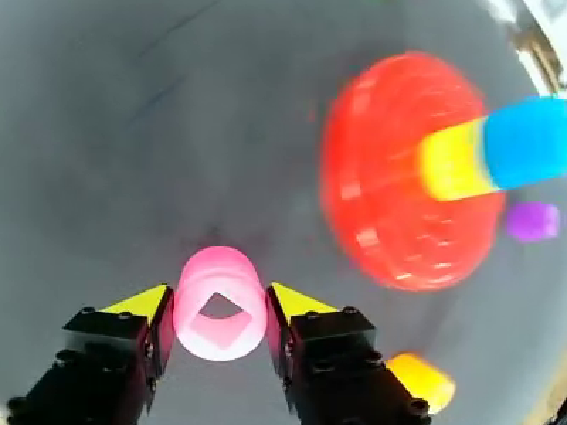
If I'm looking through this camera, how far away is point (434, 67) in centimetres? 18.4 centimeters, roughly.
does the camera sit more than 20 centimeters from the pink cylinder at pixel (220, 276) No.
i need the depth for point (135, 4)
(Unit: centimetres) Somewhere near 14.7 centimeters.
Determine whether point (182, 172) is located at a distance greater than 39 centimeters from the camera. No.
